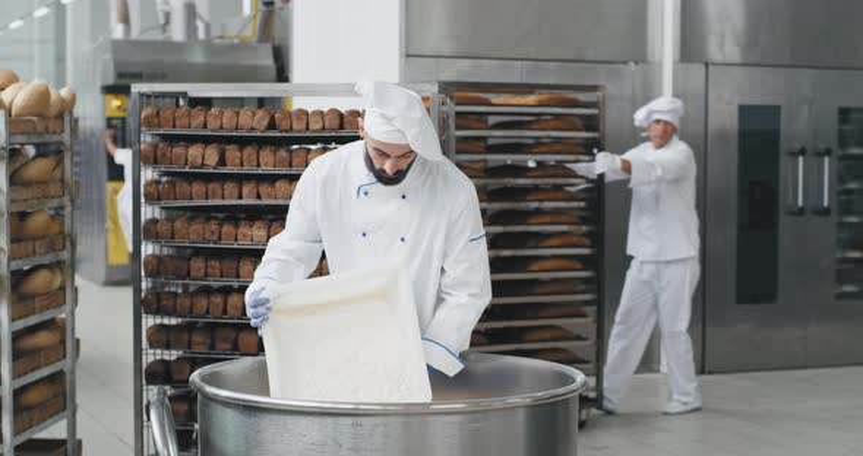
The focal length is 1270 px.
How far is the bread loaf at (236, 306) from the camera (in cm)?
491.0
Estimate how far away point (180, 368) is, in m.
5.031
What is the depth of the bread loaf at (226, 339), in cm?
496.9
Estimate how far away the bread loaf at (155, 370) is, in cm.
505.9
